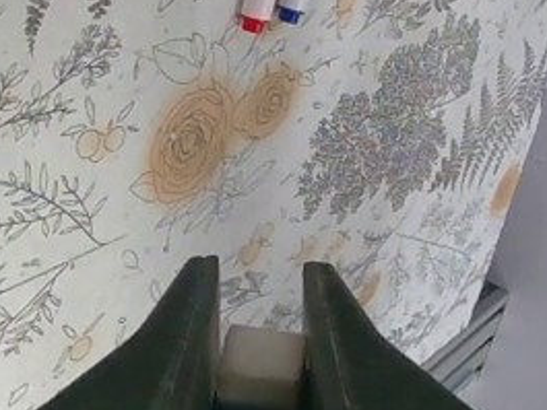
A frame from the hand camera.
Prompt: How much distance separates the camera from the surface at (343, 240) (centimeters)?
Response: 43.1 cm.

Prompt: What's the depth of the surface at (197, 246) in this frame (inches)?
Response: 12.9 in.

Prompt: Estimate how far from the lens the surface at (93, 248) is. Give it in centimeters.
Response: 27.9 cm.

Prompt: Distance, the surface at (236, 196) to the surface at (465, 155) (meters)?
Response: 0.224 m.

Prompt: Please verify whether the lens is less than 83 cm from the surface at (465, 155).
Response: Yep.

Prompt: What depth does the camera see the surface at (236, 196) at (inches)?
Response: 13.2 in.

